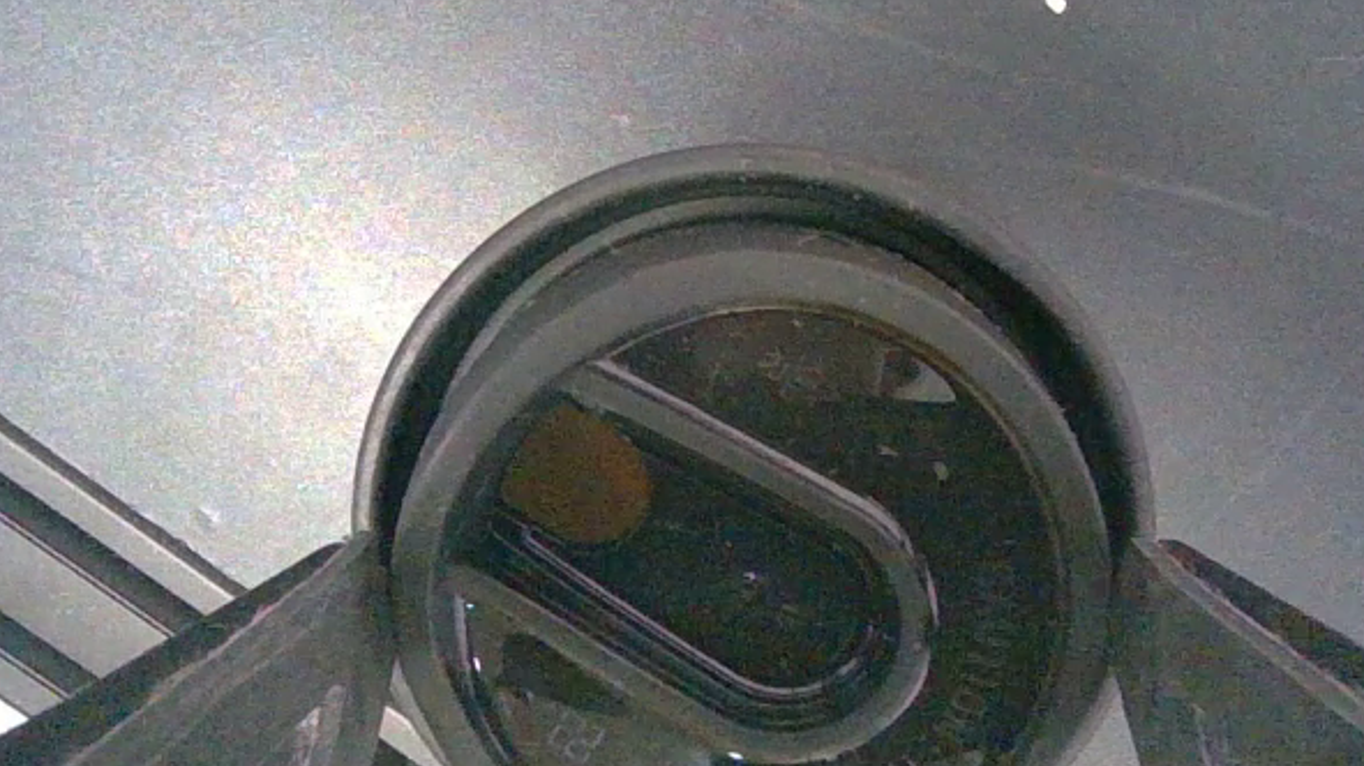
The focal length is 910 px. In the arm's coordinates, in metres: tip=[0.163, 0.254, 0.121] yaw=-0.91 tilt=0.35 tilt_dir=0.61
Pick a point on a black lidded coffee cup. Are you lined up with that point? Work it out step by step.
Black lidded coffee cup: at (758, 527)
Spot straight below the gripper: (750, 589)
Offset right in the image ≈ 0.000 m
Offset up in the image ≈ 0.009 m
Image right, in the arm's axes = (cos(yaw), sin(yaw)) = (cos(-0.91), sin(-0.91)) = (0.614, -0.790)
Image up, in the arm's axes = (-sin(yaw), cos(yaw)) = (0.790, 0.614)
Move = offset right · image right + offset up · image up = 0.000 · (0.614, -0.790) + 0.009 · (0.790, 0.614) = (0.007, 0.006) m
Goal = tip + move = (0.163, 0.254) + (0.007, 0.006) = (0.170, 0.260) m
Distance to move = √(0.007² + 0.006²) = 0.009 m
Lined up (within 0.02 m)? 0.009 < 0.02, so yes
